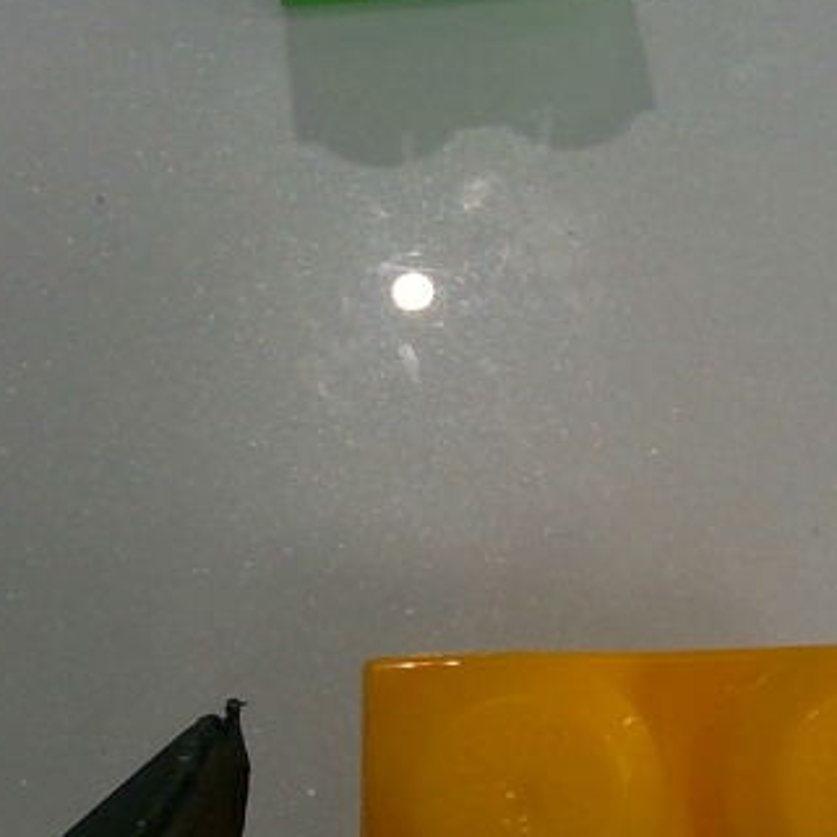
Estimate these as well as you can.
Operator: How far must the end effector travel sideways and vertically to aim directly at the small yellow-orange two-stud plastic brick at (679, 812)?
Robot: right 4 millimetres / down 7 millimetres
